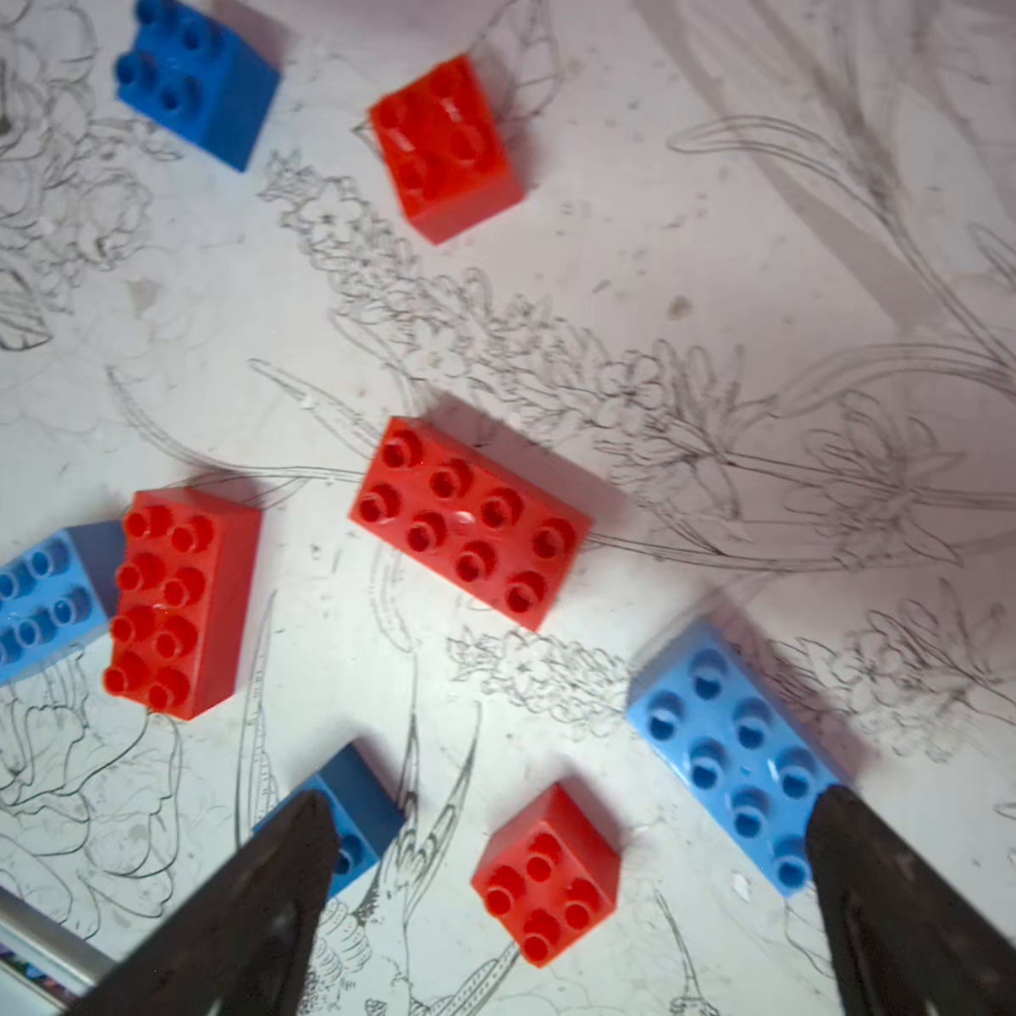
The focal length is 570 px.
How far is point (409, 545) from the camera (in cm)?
16.0
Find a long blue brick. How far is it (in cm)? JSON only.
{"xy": [739, 757], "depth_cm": 15.3}
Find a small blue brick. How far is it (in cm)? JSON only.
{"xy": [356, 806], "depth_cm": 18.0}
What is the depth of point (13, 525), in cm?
21.1
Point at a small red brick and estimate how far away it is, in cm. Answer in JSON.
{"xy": [549, 870], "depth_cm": 16.4}
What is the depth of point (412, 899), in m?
0.195
